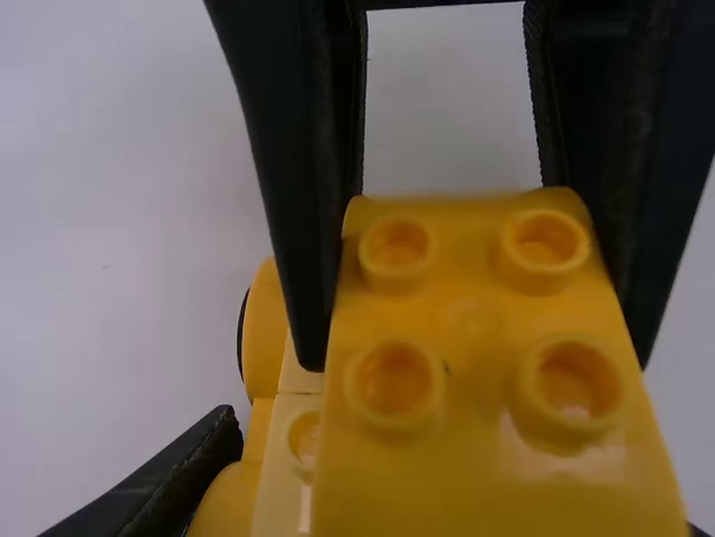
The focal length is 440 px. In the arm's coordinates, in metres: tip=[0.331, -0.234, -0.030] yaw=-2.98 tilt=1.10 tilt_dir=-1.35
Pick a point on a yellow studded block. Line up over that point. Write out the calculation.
Yellow studded block: pixel (475, 324)
Where the gripper would land: (369, 431)
Gap right in the picture ≈ 0.019 m
Gap up in the picture ≈ -0.003 m
Picture right, in the arm's axes = (cos(yaw), sin(yaw)) = (cos(-2.98), sin(-2.98)) = (-0.987, -0.161)
Picture up, in the arm's axes = (-sin(yaw), cos(yaw)) = (0.161, -0.987)
Move = gap right × picture right + gap up × picture up = 0.019 × (-0.987, -0.161) + (-0.003) × (0.161, -0.987) = (-0.019, 0.000) m
Goal = tip + move = (0.331, -0.234) + (-0.019, 0.000) = (0.312, -0.234) m
Length of the move = √((-0.019)² + 0.000²) = 0.019 m
Already lined up (within 0.02 m)? 0.019 < 0.02, so yes
